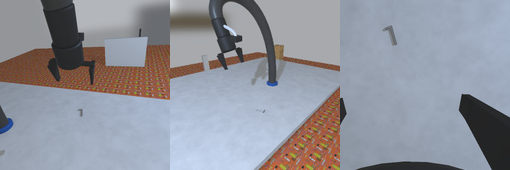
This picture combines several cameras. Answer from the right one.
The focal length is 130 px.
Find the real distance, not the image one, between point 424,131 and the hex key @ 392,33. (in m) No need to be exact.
0.29 meters.
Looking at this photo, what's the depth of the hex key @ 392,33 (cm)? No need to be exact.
34 centimeters.
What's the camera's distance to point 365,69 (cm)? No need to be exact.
35 centimeters.
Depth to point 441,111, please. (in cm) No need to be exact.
38 centimeters.
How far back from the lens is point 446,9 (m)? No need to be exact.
0.35 meters.
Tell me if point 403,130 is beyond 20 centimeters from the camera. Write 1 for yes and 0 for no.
1
